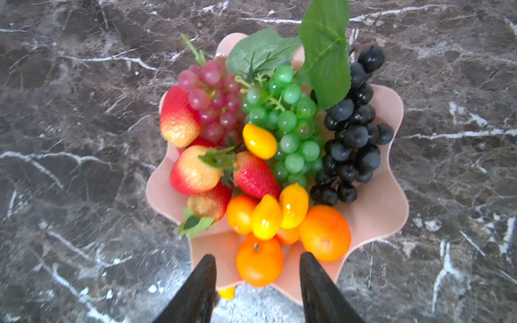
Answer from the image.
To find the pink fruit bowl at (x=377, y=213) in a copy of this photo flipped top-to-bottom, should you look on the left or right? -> Right
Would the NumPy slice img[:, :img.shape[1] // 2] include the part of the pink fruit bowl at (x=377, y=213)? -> No
